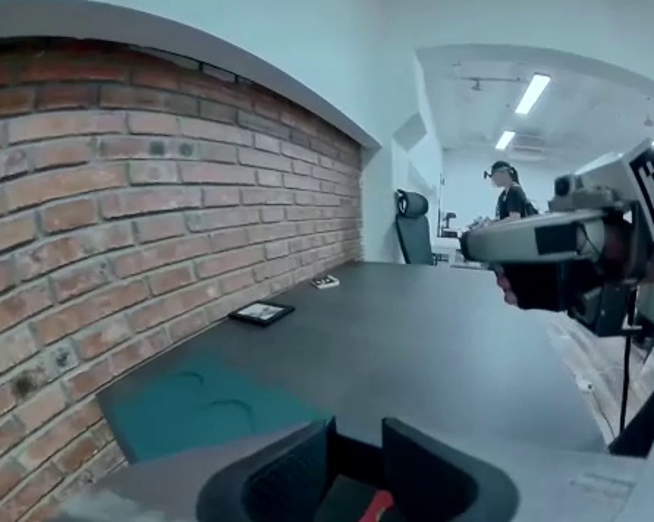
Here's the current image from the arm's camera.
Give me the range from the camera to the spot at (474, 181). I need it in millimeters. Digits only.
3487

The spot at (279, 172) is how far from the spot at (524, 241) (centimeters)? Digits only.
73.6

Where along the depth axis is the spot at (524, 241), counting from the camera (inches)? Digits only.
4.5

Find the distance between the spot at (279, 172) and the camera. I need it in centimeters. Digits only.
73.3

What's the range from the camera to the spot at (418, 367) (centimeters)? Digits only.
32.2

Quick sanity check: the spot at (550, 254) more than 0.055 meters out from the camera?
yes

